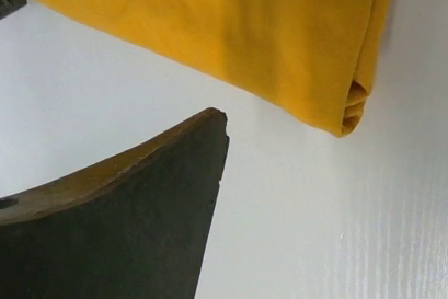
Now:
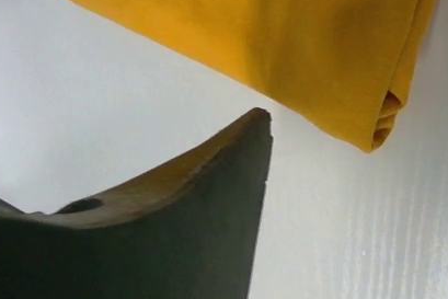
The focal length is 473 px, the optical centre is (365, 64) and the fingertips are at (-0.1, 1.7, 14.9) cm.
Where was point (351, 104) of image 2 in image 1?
[322, 94]
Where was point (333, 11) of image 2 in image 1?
[301, 12]
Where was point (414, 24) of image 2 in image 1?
[372, 20]
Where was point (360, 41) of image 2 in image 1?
[326, 36]
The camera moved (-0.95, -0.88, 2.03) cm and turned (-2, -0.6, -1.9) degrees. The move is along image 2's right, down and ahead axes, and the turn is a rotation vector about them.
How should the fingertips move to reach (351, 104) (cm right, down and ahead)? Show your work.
Match in image 1: (322, 94)
Lens distortion: small
With the camera's turn undone = (322, 94) rotated by (2, 0.6, 1.9) degrees = (326, 76)
Disparity in y = 76 − 104 = -28 px
Pixels from centre = 76 − 64 = 12 px
Depth = (focal length × move down − pixels from centre × move ahead) / disparity = (473 × (-0.88) − 12 × 2.03) / (-28) = (-416.24 − 24.36) / (-28) = -440.6 / (-28) = 15.7 cm
Right of the camera = (x − centre x) × depth / focal length = (351 − 365) × 15.7 / 473 = -0.5 cm
Down from the camera = (y − centre y) × depth / focal length = (104 − 64) × 15.7 / 473 = 1.3 cm
Offset = (right, down, depth) − fingertips = (-0.5, 1.3, 15.7) − (-0.1, 1.7, 14.9) = (-0.4, -0.4, 0.8) cm
Would the fingertips close on that exact spot? maybe
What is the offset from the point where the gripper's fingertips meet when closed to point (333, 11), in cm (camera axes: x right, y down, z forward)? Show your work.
Match in image 1: (301, 12)
Lens distortion: small
With the camera's turn undone = (301, 12) rotated by (2, 0.6, 1.9) degrees = (308, -7)
Disparity in x = 308 − 333 = -25 px
Pixels from centre = 308 − 365 = -57 px
Depth = (focal length × move right − pixels from centre × move ahead) / disparity = (473 × (-0.95) − (-57) × 2.03) / (-25) = (-449.35 − (-115.71)) / (-25) = -333.64 / (-25) = 13.3 cm
Right of the camera = (x − centre x) × depth / focal length = (333 − 365) × 13.3 / 473 = -0.9 cm
Down from the camera = (y − centre y) × depth / focal length = (11 − 64) × 13.3 / 473 = -1.5 cm
Offset = (right, down, depth) − fingertips = (-0.9, -1.5, 13.3) − (-0.1, 1.7, 14.9) = (-0.8, -3.2, -1.6) cm
Would the fingertips close on that exact spot? no
